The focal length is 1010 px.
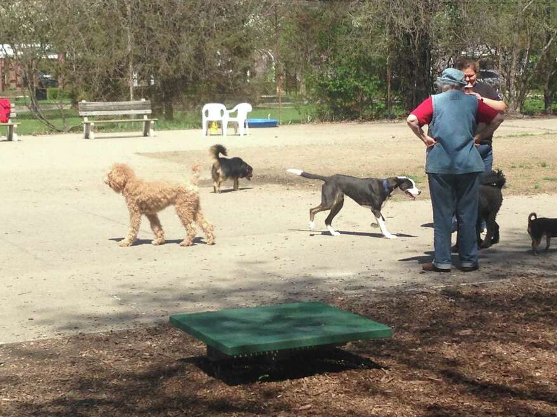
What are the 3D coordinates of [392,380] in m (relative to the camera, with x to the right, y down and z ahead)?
(0.60, 0.91, 5.32)

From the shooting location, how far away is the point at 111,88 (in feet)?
83.0

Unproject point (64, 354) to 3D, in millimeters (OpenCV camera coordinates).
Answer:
(-1255, 861, 5968)

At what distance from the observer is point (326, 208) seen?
10.3m

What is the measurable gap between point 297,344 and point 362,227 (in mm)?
5875

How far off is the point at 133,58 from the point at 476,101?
60.0ft

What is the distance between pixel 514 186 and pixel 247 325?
343 inches

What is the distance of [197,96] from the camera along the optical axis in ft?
86.5

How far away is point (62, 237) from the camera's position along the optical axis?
34.0 ft

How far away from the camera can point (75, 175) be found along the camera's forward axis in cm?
1586

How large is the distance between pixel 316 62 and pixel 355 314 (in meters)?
21.7

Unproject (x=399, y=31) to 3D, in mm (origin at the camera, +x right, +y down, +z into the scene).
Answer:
(3273, -4796, 26988)

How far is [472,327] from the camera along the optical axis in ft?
20.8

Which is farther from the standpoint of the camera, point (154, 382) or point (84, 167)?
point (84, 167)

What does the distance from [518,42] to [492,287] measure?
21.4m

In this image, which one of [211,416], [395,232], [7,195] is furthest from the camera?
[7,195]

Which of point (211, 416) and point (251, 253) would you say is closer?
point (211, 416)

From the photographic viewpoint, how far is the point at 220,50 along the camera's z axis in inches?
1033

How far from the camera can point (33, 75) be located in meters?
24.5

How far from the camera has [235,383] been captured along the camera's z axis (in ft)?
17.6

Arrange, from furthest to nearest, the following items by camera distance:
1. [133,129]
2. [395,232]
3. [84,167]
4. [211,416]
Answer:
[133,129], [84,167], [395,232], [211,416]

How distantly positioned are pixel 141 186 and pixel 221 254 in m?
1.07

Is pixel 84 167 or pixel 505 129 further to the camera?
pixel 505 129
